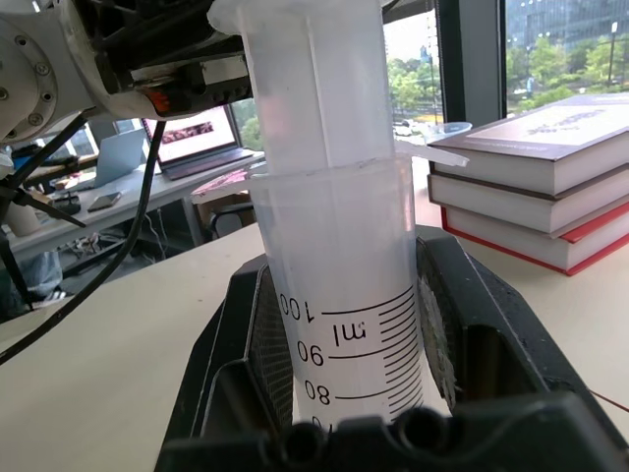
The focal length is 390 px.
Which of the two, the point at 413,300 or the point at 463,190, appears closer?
the point at 413,300

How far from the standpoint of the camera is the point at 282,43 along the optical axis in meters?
0.07

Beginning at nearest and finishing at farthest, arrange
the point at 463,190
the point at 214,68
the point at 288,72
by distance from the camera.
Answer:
the point at 288,72
the point at 214,68
the point at 463,190

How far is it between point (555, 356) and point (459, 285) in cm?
1.9

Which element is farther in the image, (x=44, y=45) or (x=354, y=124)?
(x=44, y=45)

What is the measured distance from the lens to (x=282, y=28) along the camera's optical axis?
67 mm

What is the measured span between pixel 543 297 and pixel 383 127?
345 millimetres

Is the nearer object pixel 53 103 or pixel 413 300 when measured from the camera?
pixel 413 300

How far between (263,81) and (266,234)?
0.03 metres

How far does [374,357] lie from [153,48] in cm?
10.1

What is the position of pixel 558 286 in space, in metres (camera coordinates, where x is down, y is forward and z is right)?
(0.048, 0.362, 0.234)

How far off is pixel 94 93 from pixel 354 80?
0.559 feet

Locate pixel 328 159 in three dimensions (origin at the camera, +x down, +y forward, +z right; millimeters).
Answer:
(-14, 72, 4)

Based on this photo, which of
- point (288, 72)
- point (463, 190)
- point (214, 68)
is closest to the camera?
point (288, 72)

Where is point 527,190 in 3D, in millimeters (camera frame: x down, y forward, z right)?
(-42, 361, 204)

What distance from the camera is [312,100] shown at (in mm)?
69

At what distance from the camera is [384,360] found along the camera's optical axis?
0.269 feet

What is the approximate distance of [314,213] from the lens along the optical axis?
0.238ft

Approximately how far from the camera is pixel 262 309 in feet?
0.24

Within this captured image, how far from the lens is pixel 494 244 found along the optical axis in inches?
16.65

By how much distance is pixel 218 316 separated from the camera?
7.1 centimetres

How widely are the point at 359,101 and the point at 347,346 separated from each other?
0.05m

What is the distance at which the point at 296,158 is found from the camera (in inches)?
2.88
